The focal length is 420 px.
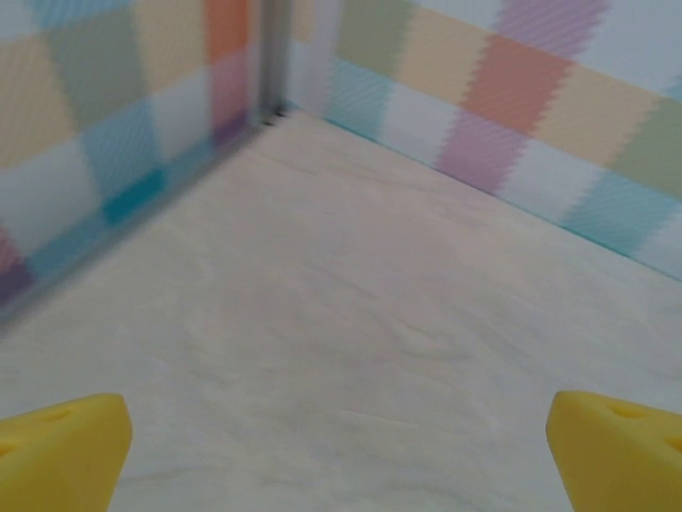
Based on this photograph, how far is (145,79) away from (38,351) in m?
0.261

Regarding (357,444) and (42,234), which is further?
(42,234)

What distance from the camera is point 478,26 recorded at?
1.418ft

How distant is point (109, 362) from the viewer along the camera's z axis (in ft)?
1.034

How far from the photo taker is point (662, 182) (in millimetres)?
443

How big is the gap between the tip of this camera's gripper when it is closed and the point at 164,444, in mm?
245

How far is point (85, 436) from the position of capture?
0.077 meters

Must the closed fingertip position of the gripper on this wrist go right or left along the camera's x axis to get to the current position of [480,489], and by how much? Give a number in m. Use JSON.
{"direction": "right", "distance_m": 0.104}

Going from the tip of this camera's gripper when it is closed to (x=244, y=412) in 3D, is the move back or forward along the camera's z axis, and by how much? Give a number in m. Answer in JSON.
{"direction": "forward", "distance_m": 0.215}

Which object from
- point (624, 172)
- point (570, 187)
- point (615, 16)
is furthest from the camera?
point (570, 187)

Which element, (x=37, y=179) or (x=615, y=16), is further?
(x=615, y=16)

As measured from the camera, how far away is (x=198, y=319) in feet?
1.149

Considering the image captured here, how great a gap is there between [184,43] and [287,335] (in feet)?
1.031

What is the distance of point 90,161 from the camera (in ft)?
1.269

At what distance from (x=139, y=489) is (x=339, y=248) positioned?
0.261 m

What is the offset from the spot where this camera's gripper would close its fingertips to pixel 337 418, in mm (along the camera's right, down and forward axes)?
(1, 87, 224)

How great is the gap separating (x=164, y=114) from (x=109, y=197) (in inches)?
4.18

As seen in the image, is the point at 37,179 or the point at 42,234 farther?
the point at 42,234

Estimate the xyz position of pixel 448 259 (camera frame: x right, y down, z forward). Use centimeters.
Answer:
(11.9, 0.3, 44.2)

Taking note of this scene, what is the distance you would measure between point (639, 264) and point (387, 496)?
40.9cm

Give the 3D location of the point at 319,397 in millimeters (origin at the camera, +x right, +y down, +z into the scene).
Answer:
(-12, 109, 325)

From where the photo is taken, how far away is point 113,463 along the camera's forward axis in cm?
8.7

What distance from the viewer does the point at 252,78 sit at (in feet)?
1.839

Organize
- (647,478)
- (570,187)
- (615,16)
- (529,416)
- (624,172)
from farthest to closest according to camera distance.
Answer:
1. (570,187)
2. (624,172)
3. (615,16)
4. (529,416)
5. (647,478)

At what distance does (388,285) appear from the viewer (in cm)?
40.6

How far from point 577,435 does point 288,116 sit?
550 millimetres

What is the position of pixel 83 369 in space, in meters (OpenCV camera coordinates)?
(-0.187, 0.084, 0.309)
